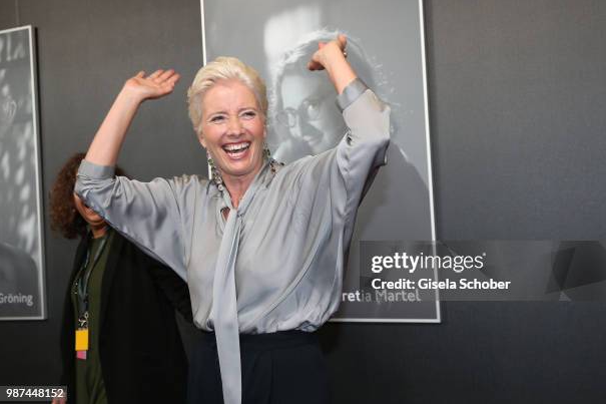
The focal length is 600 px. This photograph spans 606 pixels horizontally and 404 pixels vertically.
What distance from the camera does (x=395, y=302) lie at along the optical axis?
257 cm

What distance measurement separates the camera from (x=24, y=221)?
3.19 metres

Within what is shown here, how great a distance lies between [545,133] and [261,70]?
126 cm

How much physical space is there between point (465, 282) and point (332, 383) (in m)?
0.76

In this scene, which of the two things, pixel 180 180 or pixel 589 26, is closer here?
pixel 180 180

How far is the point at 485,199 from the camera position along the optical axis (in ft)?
8.17

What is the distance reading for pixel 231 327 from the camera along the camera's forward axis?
149 cm

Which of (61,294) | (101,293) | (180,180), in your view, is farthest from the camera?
(61,294)

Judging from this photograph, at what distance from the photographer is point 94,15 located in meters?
3.13

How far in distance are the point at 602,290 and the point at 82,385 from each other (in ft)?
6.76

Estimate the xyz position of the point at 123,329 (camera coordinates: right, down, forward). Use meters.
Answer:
(-0.68, 0.48, 2.26)

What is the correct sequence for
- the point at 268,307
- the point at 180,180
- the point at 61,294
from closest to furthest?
the point at 268,307
the point at 180,180
the point at 61,294

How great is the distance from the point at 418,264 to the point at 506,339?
0.47 m

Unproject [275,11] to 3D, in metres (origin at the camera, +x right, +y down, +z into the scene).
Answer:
(-0.12, -0.87, 2.75)

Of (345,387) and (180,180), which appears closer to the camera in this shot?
(180,180)

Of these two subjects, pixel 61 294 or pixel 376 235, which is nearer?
pixel 376 235

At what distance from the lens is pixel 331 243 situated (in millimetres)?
1545

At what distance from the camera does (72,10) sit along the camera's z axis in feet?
10.4

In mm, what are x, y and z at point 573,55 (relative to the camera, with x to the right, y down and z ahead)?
(1077, -582, 2388)

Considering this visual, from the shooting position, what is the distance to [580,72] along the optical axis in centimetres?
238

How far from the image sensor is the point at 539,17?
243cm

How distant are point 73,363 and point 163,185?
1.05 meters

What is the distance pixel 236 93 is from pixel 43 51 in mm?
2130
